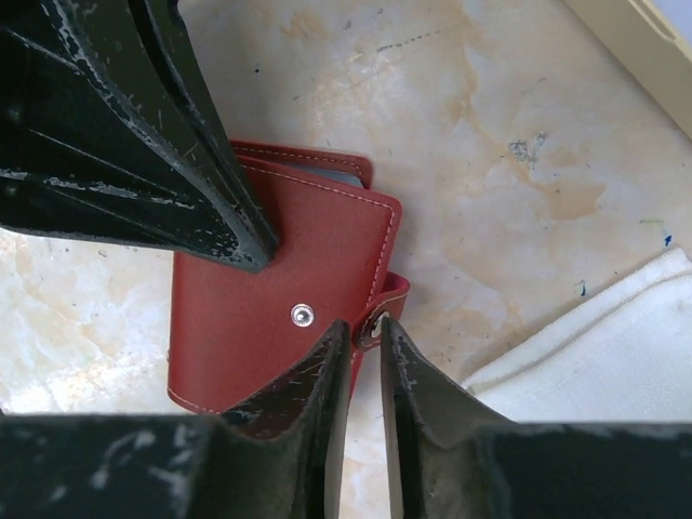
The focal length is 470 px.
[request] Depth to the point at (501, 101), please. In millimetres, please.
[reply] ~158 mm
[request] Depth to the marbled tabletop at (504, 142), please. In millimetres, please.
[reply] ~162 mm
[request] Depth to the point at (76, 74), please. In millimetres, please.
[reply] ~106 mm
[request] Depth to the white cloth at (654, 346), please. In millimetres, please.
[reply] ~167 mm
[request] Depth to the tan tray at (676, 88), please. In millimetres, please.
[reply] ~124 mm
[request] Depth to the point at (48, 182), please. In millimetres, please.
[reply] ~125 mm
